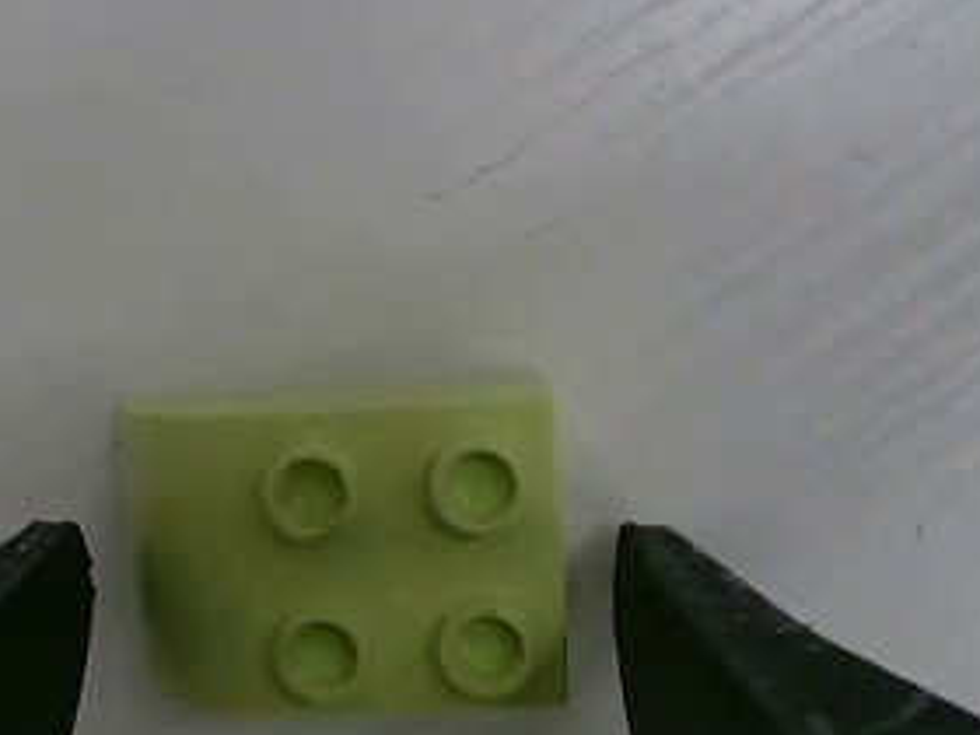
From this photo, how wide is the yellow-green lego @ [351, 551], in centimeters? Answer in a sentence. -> In reality, the yellow-green lego @ [351, 551] is 4.4 centimeters wide.
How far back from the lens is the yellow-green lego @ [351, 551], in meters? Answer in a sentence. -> The yellow-green lego @ [351, 551] sits 0.141 meters from the camera.
